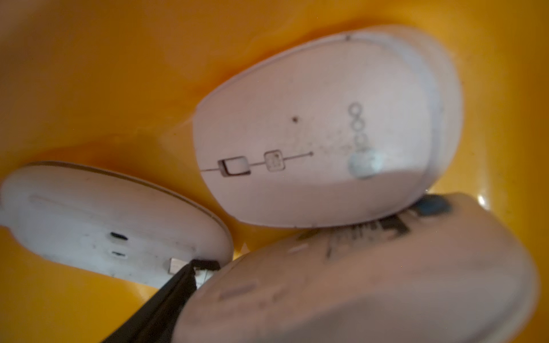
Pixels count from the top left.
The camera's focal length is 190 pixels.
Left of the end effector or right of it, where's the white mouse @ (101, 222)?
left
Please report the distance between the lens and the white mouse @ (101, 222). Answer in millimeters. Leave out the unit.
90
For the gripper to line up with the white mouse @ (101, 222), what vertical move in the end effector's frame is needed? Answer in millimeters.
up: 26
